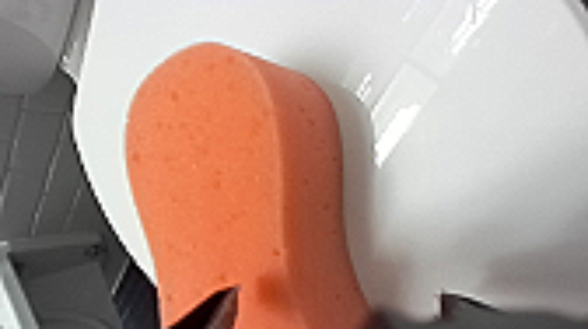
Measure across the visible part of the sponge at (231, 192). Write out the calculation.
Physical size ~ 11.9 cm
Endpoints: (138, 208), (341, 175)
Size in the image = sqrt((341 - 138)**2 + (208 - 175)**2) = 206 px
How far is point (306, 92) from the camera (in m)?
0.150
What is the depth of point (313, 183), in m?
0.143
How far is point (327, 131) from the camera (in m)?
0.155
